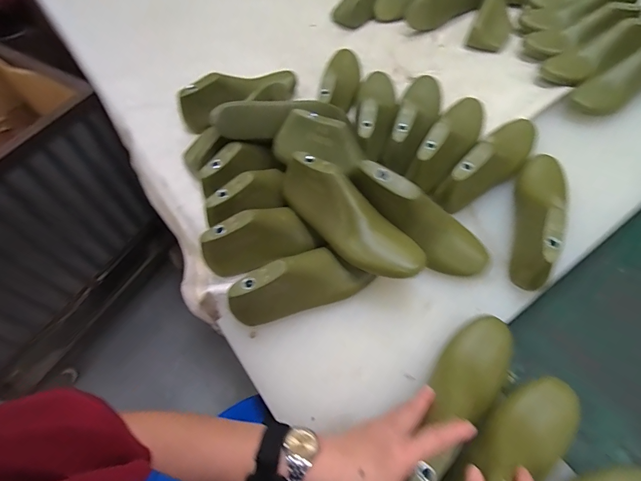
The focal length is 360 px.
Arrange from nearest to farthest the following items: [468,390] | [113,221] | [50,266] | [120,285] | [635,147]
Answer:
[468,390] < [635,147] < [50,266] < [113,221] < [120,285]

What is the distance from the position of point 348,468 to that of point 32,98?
1212 millimetres

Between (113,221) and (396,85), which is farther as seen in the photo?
(113,221)

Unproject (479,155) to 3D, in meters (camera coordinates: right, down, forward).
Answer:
(0.236, -0.126, 0.533)

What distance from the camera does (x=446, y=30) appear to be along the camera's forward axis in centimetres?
84.1

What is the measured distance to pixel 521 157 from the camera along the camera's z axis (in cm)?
59.9

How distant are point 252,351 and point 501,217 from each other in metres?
0.44

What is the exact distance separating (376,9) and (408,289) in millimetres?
707

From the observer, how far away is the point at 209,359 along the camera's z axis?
3.947 feet

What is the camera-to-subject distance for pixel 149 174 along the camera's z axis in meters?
0.66

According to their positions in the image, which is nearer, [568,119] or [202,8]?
[568,119]

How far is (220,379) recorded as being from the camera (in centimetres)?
118.6

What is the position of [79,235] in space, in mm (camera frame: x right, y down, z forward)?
(-611, -14, 910)

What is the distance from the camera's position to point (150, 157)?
2.196 ft

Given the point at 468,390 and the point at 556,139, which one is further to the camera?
the point at 556,139

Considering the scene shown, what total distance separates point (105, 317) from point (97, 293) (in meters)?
0.13

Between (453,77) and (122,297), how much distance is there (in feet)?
3.78

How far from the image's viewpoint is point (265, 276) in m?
0.45

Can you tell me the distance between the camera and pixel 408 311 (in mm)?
506

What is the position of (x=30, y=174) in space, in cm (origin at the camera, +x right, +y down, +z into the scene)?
(-59.8, -13.6, 73.8)

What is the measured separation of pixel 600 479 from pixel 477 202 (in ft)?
1.26

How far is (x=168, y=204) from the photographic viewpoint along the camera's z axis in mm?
616

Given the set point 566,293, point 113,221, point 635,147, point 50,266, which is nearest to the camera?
point 566,293
